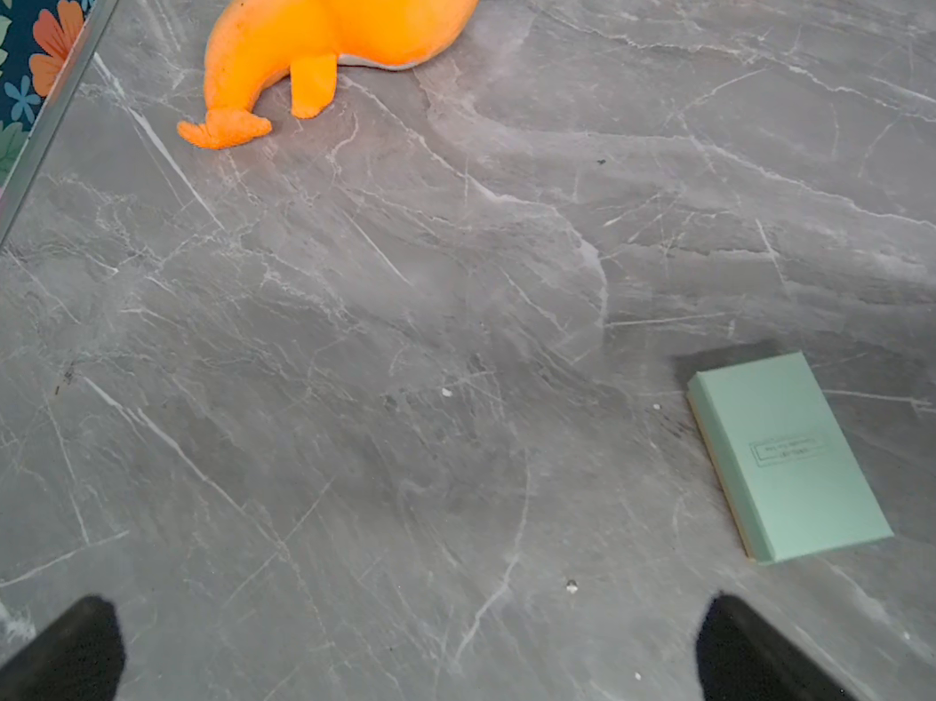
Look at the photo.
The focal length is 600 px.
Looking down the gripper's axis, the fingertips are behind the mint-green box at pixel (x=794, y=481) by 13.5cm.
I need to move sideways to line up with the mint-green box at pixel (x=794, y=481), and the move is 16.4cm right.
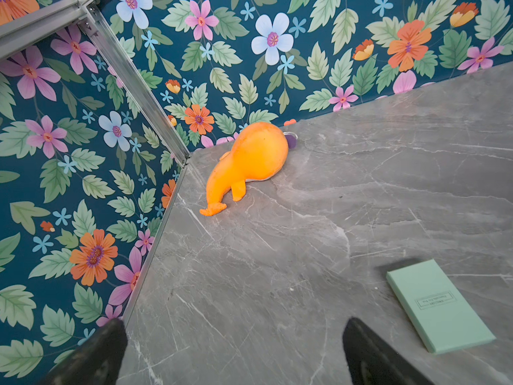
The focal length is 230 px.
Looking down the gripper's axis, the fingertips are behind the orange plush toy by 36.7cm.
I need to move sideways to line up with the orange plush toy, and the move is 3.6cm right.
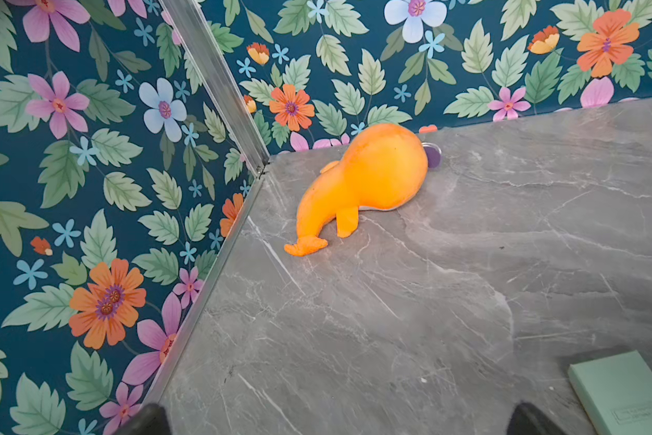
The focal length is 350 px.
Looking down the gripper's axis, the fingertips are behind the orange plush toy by 36.8cm.
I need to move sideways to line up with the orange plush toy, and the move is 4.2cm right.
